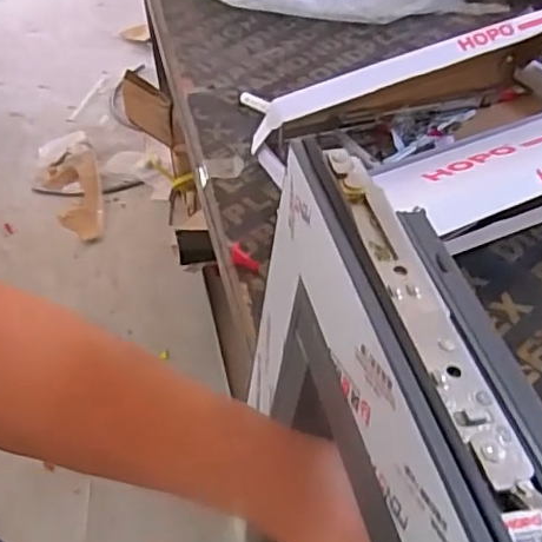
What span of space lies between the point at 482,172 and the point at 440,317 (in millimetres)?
577

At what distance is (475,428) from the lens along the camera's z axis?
0.639 feet

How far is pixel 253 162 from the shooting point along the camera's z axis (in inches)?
35.48

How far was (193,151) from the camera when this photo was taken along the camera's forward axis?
0.966 meters

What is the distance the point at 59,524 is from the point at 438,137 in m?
1.146

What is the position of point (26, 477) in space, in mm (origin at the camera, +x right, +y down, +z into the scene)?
(-576, 486, 1480)

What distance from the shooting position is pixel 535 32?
86.2cm

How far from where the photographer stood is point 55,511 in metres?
1.445

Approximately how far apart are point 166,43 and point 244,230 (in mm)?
547

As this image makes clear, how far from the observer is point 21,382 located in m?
0.284

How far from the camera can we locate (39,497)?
4.784ft

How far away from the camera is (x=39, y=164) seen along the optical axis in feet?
7.660

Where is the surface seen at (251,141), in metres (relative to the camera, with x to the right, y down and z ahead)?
(-0.031, -0.174, 0.925)

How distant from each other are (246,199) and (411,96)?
12.46 inches

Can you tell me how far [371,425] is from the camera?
21.9 cm

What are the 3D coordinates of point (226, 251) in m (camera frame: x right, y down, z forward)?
(-0.056, -0.021, 0.786)
